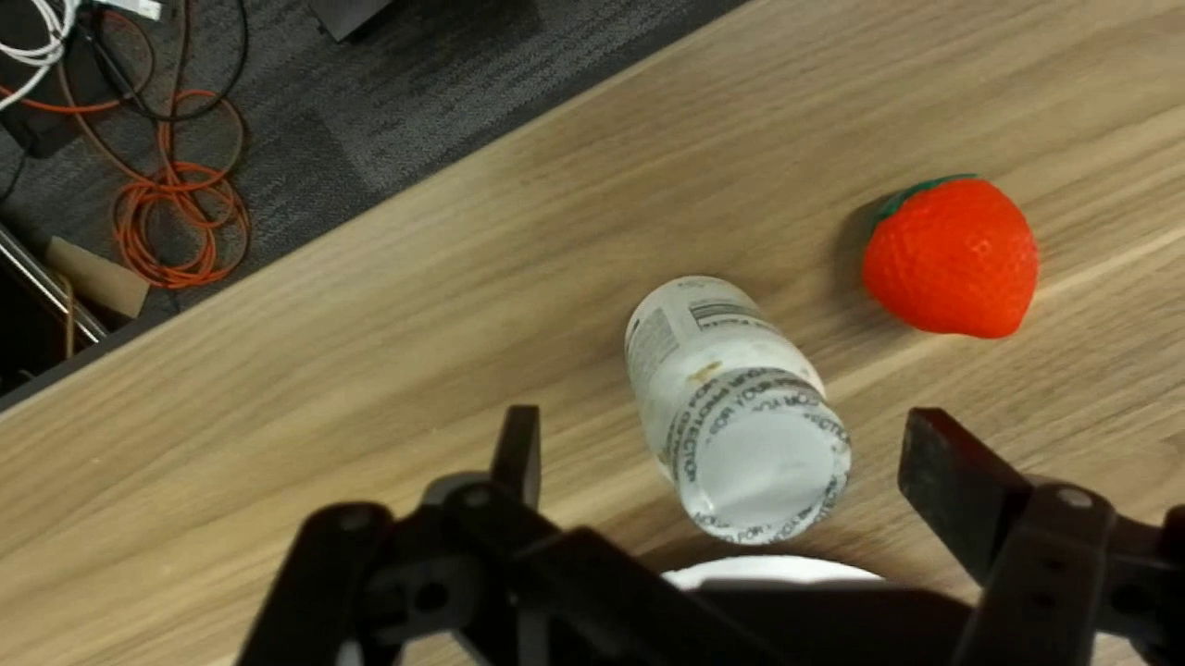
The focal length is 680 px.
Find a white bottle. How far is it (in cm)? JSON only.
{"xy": [746, 436], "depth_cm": 14.6}
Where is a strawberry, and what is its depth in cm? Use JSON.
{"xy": [952, 262], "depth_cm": 18.1}
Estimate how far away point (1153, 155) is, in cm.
21.4
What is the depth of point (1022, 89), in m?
0.205
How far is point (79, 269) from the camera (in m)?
1.262
